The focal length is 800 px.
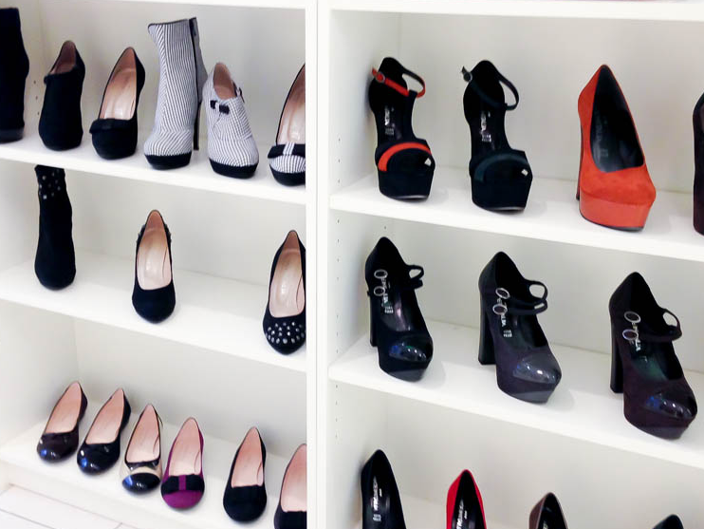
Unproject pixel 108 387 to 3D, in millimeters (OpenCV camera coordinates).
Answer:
(-690, 349, 2240)

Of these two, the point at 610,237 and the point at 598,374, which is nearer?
the point at 610,237

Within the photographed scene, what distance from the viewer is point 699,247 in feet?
3.93

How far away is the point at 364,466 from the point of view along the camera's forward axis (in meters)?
1.75

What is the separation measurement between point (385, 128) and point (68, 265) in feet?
2.84

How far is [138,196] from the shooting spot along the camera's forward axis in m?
2.02

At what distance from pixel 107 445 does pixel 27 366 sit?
0.33 meters

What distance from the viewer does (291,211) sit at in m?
1.83

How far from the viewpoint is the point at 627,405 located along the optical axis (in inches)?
53.6

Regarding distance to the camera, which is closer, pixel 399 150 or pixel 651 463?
pixel 399 150

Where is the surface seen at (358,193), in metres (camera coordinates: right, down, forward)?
(0.01, -0.13, 1.45)

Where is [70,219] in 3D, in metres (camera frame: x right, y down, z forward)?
(-0.69, -0.11, 1.93)

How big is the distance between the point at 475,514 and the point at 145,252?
932 millimetres

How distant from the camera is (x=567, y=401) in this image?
1.44 metres

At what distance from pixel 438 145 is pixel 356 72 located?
0.93 ft

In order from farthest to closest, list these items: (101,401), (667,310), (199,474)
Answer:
(101,401) > (199,474) > (667,310)

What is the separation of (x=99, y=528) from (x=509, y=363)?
1.12m

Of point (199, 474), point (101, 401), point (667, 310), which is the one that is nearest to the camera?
point (667, 310)

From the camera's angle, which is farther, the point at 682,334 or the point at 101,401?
the point at 101,401

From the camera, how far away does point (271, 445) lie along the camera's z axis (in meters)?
2.03

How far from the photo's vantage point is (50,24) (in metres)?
1.98

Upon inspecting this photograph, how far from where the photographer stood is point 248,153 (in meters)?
1.52

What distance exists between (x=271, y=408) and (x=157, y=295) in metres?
0.46
